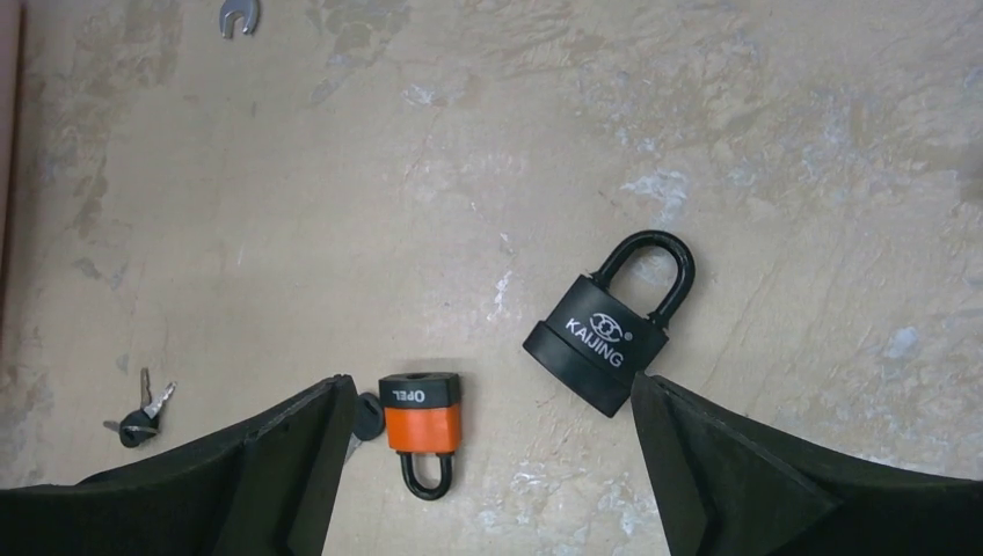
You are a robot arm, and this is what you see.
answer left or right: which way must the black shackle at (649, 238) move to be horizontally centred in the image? left
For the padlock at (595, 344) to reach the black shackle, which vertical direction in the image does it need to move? up
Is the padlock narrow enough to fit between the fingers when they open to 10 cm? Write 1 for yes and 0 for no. 1
